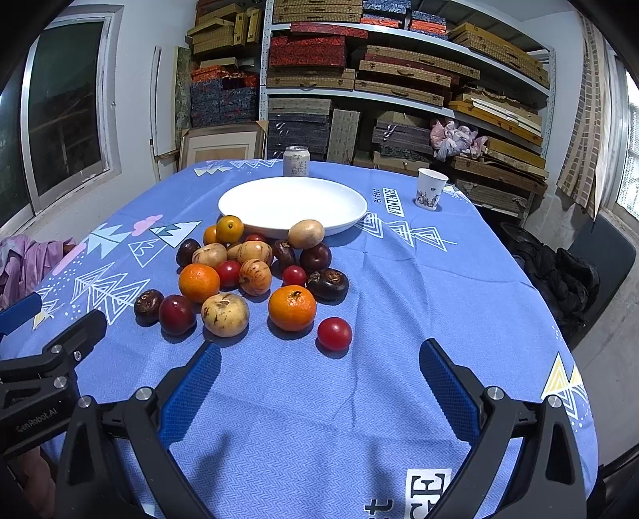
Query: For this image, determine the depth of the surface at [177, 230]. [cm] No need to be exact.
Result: 38 centimetres
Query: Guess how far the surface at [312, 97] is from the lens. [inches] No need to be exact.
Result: 49 inches
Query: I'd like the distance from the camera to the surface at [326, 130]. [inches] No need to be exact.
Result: 53 inches
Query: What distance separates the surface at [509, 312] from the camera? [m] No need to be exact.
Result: 0.27 metres
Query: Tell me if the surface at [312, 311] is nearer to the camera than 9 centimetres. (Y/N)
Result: N
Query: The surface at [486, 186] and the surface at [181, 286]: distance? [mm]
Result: 1653 millimetres
